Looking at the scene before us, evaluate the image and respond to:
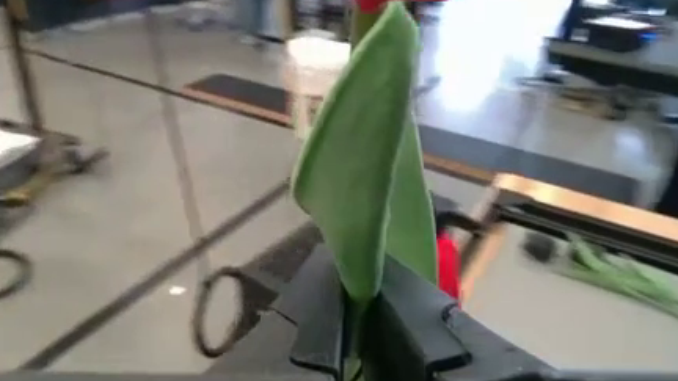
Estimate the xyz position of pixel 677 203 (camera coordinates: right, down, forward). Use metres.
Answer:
(0.768, 0.028, 1.207)

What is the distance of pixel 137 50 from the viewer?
4613mm

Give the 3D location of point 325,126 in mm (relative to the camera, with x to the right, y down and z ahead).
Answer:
(-2, -11, 84)

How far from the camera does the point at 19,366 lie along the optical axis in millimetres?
1542

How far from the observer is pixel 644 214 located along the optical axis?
848mm

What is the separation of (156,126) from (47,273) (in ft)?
4.849

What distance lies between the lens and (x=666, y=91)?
1.142 m

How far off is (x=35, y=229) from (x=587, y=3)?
2.252m

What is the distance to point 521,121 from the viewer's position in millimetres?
3370

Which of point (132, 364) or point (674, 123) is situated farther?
point (674, 123)

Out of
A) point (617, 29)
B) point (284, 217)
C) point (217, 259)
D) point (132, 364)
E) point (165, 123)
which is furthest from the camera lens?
point (165, 123)

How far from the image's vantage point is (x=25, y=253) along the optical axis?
2.032 meters

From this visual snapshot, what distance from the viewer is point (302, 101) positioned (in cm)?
263.6

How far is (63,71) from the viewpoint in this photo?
399.8 centimetres

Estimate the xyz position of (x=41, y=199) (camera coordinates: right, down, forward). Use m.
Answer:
(-1.458, 0.046, 2.383)

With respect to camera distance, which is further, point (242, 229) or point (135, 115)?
point (135, 115)

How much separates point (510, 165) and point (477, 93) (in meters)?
1.126

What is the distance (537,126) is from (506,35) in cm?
179.4

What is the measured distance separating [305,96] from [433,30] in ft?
9.578

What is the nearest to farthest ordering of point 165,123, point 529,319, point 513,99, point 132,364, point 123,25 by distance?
1. point 529,319
2. point 132,364
3. point 165,123
4. point 513,99
5. point 123,25

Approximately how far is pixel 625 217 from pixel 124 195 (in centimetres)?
223.5

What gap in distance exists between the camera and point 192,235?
7.257 feet
